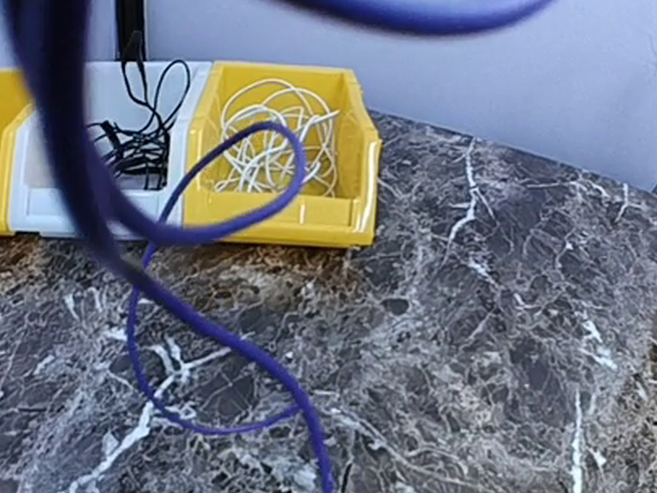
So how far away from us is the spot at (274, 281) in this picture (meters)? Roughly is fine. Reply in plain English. The camera is separated from the spot at (274, 281) by 0.35 meters.
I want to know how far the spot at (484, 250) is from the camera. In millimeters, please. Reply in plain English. Measured from the camera, the spot at (484, 250) is 403 millimeters away.
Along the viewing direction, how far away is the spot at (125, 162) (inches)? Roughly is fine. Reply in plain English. In this image, the depth of the spot at (125, 162) is roughly 16 inches.
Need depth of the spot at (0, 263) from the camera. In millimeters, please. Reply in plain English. The distance from the camera to the spot at (0, 263) is 337 millimeters.
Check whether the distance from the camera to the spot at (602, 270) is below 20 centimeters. No.
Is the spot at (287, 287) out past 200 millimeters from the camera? Yes.
